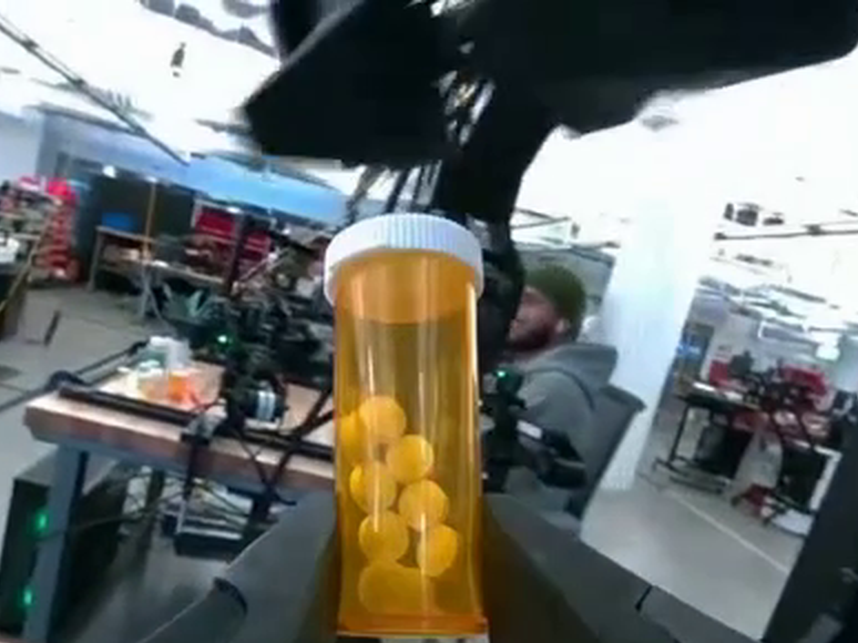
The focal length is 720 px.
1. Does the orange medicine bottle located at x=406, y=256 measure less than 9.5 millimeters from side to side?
No
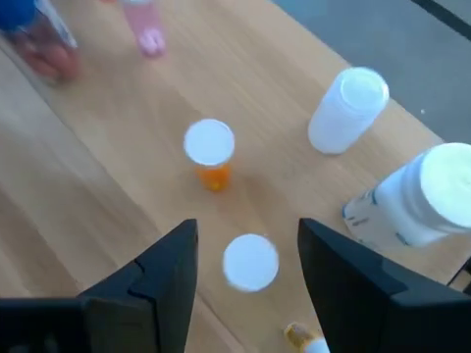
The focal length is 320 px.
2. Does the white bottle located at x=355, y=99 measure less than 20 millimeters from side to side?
No
